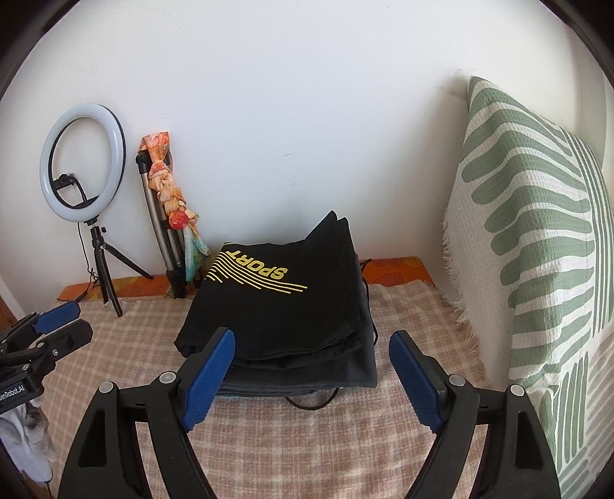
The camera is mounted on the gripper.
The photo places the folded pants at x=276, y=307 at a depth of 0.313 m.
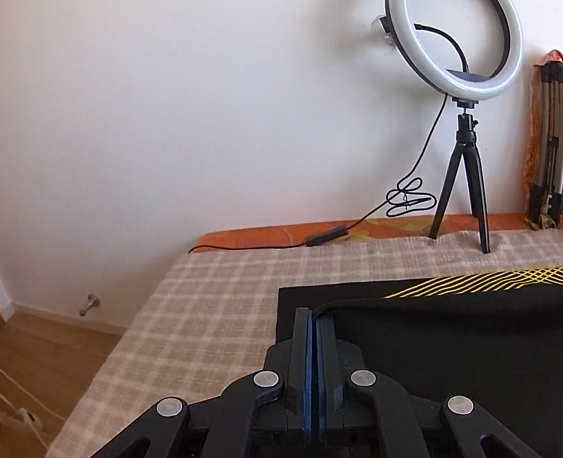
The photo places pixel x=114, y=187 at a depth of 0.617 m.
